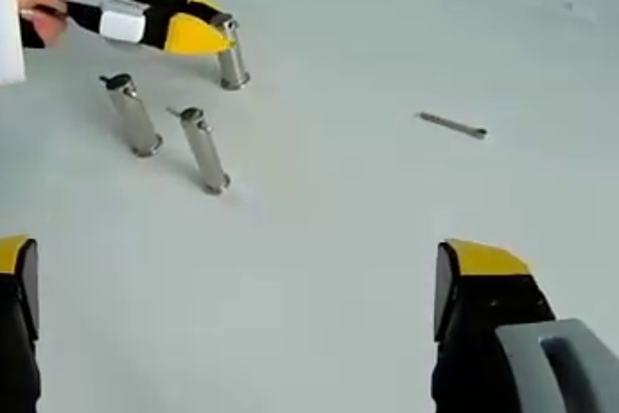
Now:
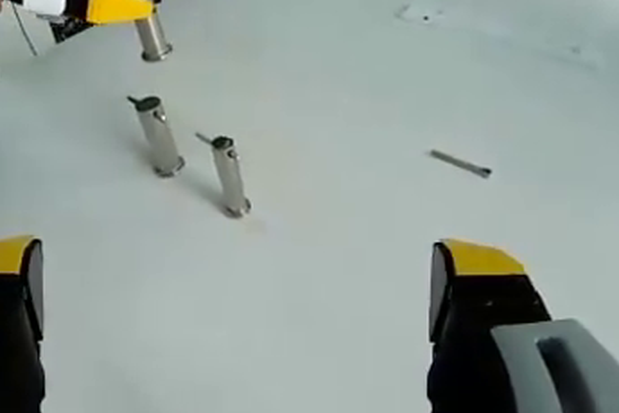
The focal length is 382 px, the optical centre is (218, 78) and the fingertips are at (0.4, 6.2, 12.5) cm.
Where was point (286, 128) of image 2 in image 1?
[265, 98]
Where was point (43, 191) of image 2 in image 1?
[24, 178]
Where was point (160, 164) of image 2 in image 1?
[137, 143]
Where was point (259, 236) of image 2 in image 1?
[240, 212]
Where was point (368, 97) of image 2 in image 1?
[351, 63]
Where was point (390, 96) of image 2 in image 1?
[374, 59]
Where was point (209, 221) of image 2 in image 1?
[188, 200]
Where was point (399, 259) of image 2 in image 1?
[389, 229]
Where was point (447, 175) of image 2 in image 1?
[438, 138]
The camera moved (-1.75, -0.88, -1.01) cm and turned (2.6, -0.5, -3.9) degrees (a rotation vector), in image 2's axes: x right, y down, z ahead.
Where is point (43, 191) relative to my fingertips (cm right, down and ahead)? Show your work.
In image 1: (24, 178)
Lens distortion: too large to triangulate
Depth ~ 30.0 cm
Right of the camera ~ -15.3 cm
Down from the camera ~ 9.9 cm
Offset = (right, down, depth) - fingertips = (-15.3, 9.9, 30.0) - (0.4, 6.2, 12.5) = (-15.7, 3.7, 17.5) cm
Is that point where the fingertips would close? no
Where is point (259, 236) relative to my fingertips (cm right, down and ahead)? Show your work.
In image 1: (240, 212)
Lens distortion: too large to triangulate
Depth ~ 23.2 cm
Right of the camera ~ 2.7 cm
Down from the camera ~ 10.2 cm
Offset = (right, down, depth) - fingertips = (2.7, 10.2, 23.2) - (0.4, 6.2, 12.5) = (2.3, 4.0, 10.7) cm
Is that point where the fingertips would close? no
